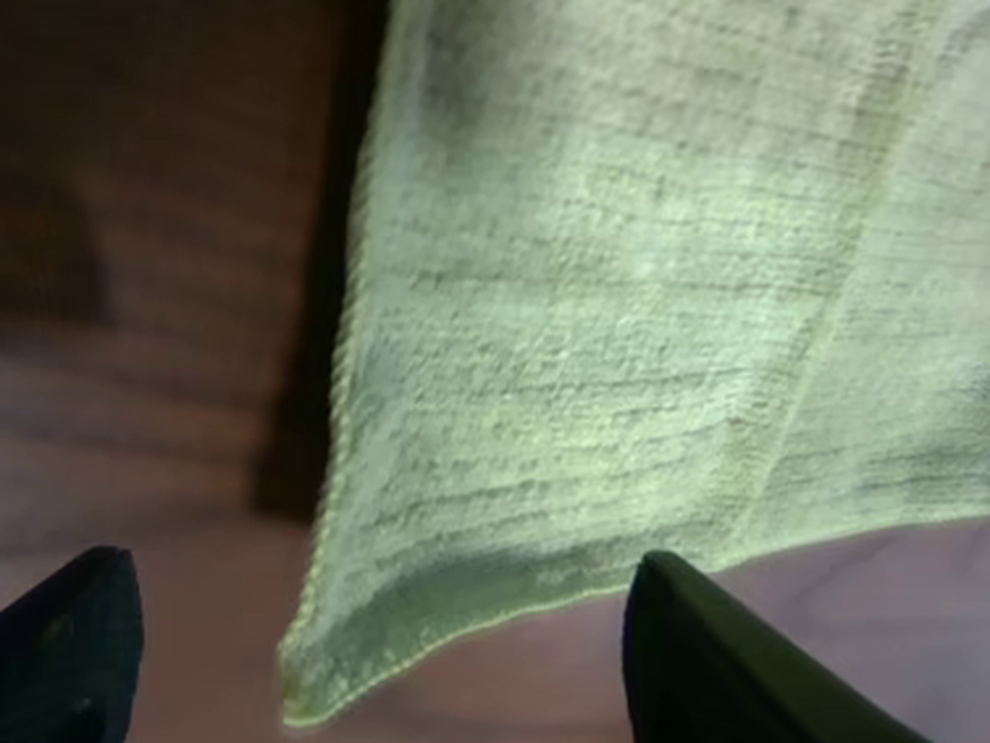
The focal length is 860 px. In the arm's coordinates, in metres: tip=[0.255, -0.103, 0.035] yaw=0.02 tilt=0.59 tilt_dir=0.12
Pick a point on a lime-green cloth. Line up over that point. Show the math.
Lime-green cloth: pixel (773, 40)
Going straight down, the gripper lands at: (187, 397)
Offset right in the image: about 0.125 m
Offset up in the image: about 0.049 m
Image right, in the arm's axes = (cos(yaw), sin(yaw)) = (cos(0.02), sin(0.02)) = (1.000, 0.020)
Image up, in the arm's axes = (-sin(yaw), cos(yaw)) = (-0.020, 1.000)
Move = offset right * image right + offset up * image up = 0.125 * (1.000, 0.020) + 0.049 * (-0.020, 1.000) = (0.124, 0.052) m
Goal = tip + move = (0.255, -0.103) + (0.124, 0.052) = (0.379, -0.051) m
Length of the move = sqrt(0.124^2 + 0.052^2) = 0.134 m
Lined up already (within 0.02 m)? 0.134 >= 0.02, so no
